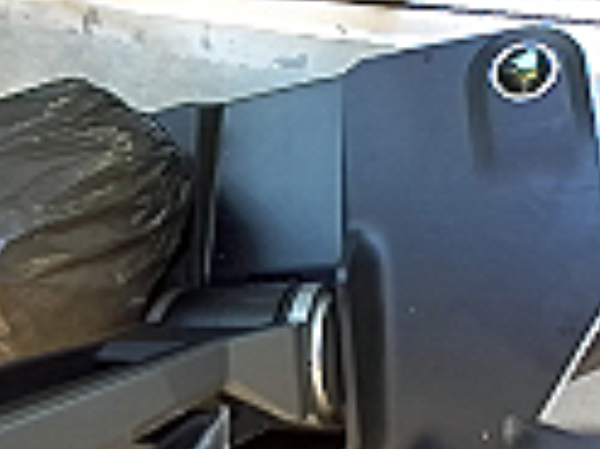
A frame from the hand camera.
Question: Which sits closer to the camera, the surface at (480, 100) or the surface at (26, 236), in this frame?
Answer: The surface at (26, 236) is nearer the lens.

Question: Camera-to-surface at (582, 163) range?
Answer: Close to 14.8 in.

Question: Estimate how far the surface at (480, 100) lies from the surface at (26, 236) in the physical scene.
Answer: That's roughly 16.0 in.

